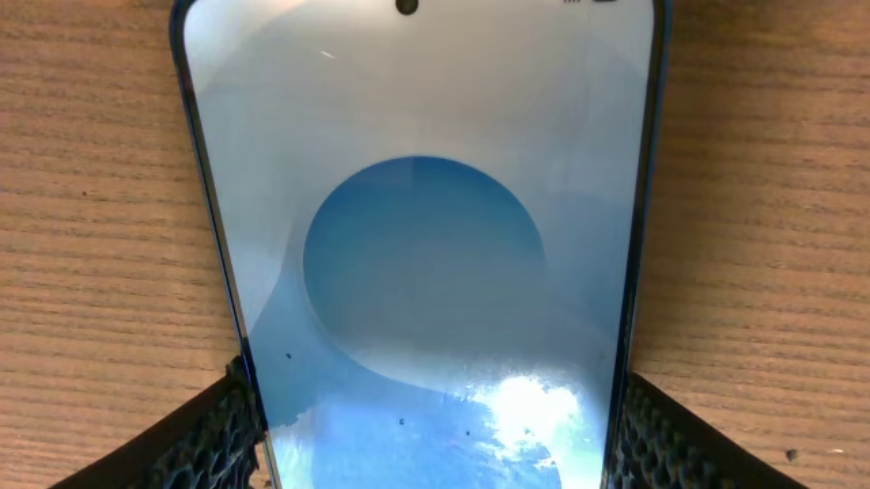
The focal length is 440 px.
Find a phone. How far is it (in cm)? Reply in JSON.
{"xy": [424, 129], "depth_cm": 6.8}
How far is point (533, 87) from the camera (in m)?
0.06
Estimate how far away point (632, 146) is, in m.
0.07
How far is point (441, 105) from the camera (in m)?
0.07
